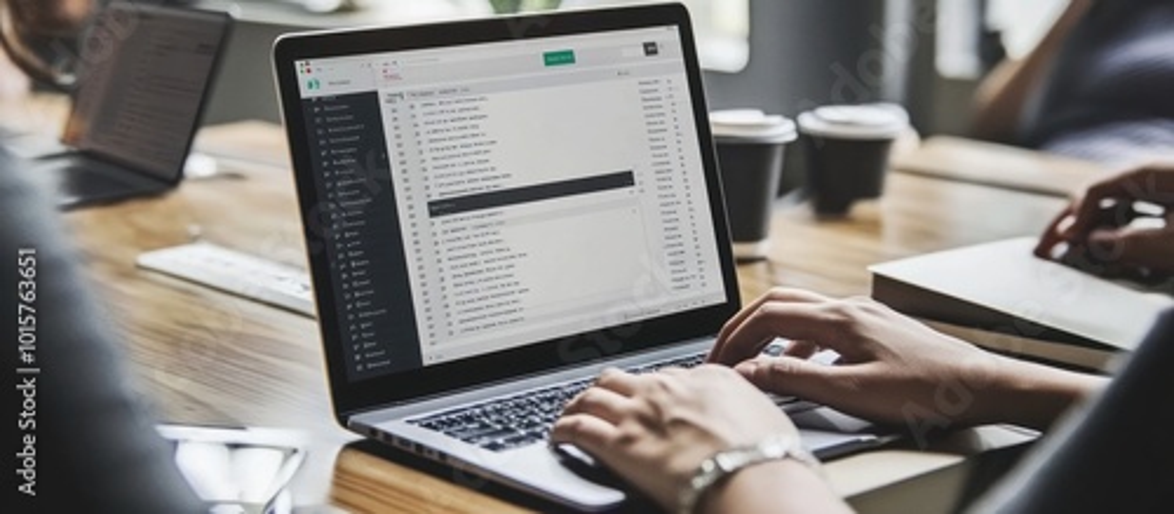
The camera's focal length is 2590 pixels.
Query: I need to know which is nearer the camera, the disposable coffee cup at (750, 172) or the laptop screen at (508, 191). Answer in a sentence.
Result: In the comparison between the disposable coffee cup at (750, 172) and the laptop screen at (508, 191), the closer to the camera is the laptop screen.
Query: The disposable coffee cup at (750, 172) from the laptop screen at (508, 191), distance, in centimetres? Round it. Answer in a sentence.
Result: The distance separating the disposable coffee cup at (750, 172) and the laptop screen at (508, 191) is roughly 40 cm.
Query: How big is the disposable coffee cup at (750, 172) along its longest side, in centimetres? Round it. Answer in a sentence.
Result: At full length, the disposable coffee cup at (750, 172) measures close to 11 cm.
